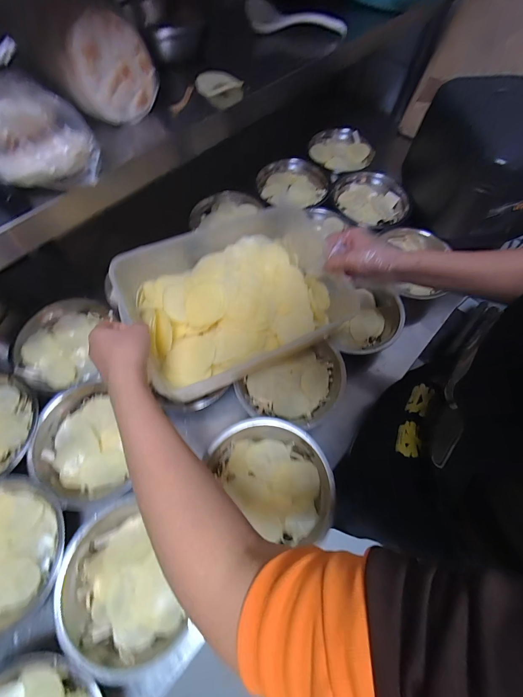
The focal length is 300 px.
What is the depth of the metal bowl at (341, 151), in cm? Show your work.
Opposite edges: (308, 151), (374, 152)
Real span: about 18.3 cm
Apparent span = sqrt((374 - 308)^2 + (152 - 151)^2) = 66 px
Depth = focal length * real span / apparent span = 300 * 18.3 / 66 = 83.2 cm
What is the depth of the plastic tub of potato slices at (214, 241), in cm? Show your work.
Opposite edges: (122, 322), (318, 230)
Real span: about 33.7 cm
Apparent span = sqrt((318 - 122)^2 + (322 - 230)^2) = 217 px
Depth = focal length * real span / apparent span = 300 * 33.7 / 217 = 46.6 cm
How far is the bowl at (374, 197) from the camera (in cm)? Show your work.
Opposite edges: (332, 201), (408, 201)
Real span: about 18.9 cm
Apparent span = 408 - 332 = 76 px
Depth = focal length * real span / apparent span = 300 * 18.9 / 76 = 74.6 cm
